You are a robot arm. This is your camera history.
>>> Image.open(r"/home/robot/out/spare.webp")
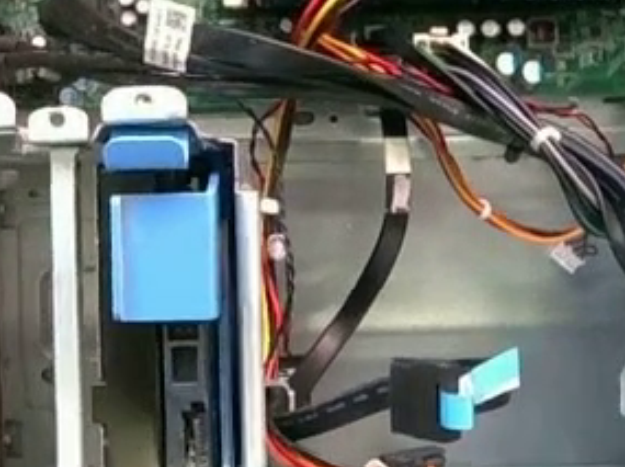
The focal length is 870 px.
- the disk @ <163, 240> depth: 176 mm
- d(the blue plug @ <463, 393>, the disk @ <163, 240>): 89 mm
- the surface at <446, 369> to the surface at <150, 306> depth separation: 48 mm
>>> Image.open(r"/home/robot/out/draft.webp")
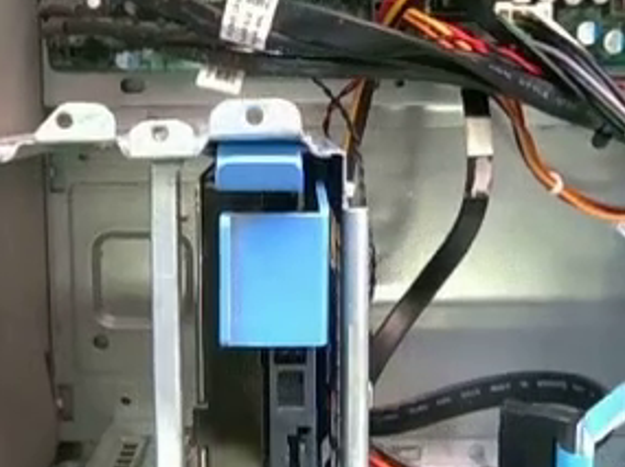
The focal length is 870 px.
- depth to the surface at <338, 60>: 237 mm
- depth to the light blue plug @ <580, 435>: 151 mm
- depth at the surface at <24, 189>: 289 mm
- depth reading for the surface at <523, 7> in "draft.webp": 276 mm
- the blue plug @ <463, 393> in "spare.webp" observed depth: 220 mm
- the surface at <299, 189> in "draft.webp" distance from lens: 162 mm
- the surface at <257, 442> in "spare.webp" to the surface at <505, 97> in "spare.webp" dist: 129 mm
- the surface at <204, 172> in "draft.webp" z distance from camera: 173 mm
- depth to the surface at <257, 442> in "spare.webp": 189 mm
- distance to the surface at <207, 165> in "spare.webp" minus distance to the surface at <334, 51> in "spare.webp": -85 mm
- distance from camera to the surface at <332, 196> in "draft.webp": 179 mm
